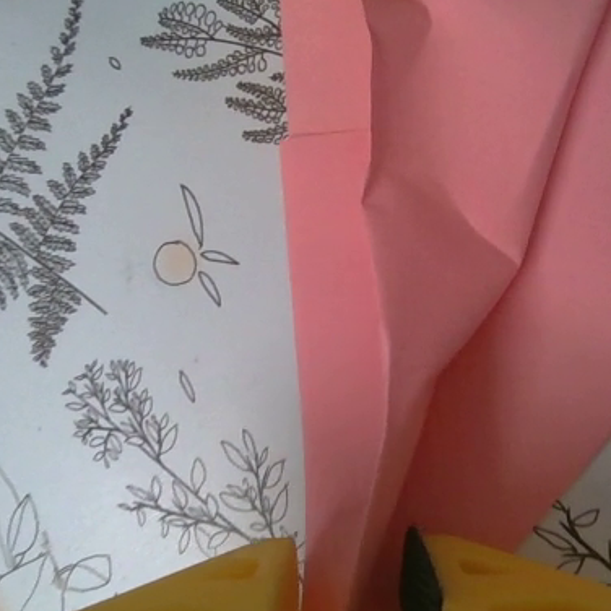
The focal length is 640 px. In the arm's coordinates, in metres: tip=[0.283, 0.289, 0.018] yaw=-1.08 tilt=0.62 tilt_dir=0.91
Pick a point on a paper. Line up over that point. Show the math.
Paper: pixel (507, 177)
Spot straight below the gripper: (360, 561)
Error right in the image ≈ 0.024 m
Error up in the image ≈ 0.058 m
Image right, in the arm's axes = (cos(yaw), sin(yaw)) = (cos(-1.08), sin(-1.08)) = (0.471, -0.882)
Image up, in the arm's axes = (-sin(yaw), cos(yaw)) = (0.882, 0.471)
Move = error right * image right + error up * image up = 0.024 * (0.471, -0.882) + 0.058 * (0.882, 0.471) = (0.062, 0.006) m
Target = tip + move = (0.283, 0.289) + (0.062, 0.006) = (0.345, 0.295) m
Distance to move = sqrt(0.062^2 + 0.006^2) = 0.062 m
Already lined up (within 0.02 m)? 0.062 >= 0.02, so no
